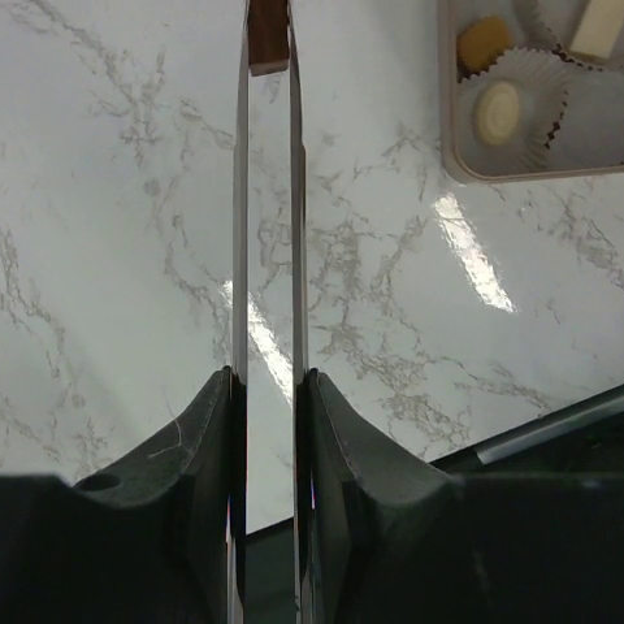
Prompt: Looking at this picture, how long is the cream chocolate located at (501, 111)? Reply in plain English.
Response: My estimate is 3.8cm.

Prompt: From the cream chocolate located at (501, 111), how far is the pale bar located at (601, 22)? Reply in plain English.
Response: It's about 6.6cm.

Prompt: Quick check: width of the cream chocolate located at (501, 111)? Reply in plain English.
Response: Around 2.7cm across.

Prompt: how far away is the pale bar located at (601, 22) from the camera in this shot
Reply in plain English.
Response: It's 28.4cm away.

